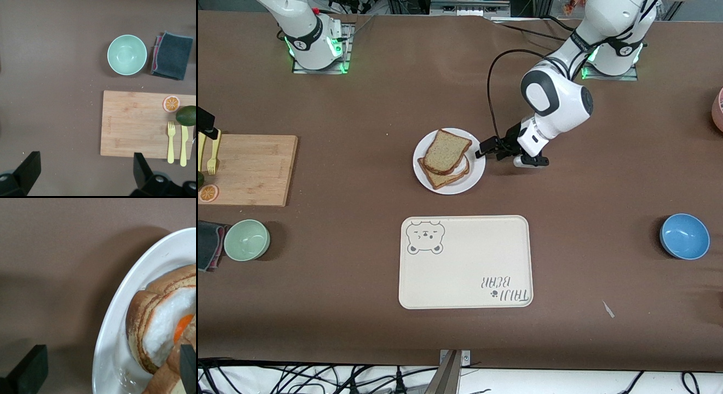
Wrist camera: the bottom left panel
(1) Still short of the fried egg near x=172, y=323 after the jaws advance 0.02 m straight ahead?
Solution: yes
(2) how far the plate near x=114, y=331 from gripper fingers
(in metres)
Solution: approx. 0.018 m
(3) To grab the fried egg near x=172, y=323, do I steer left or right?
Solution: right
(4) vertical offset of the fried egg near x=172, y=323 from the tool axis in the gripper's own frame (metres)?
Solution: up 0.003 m
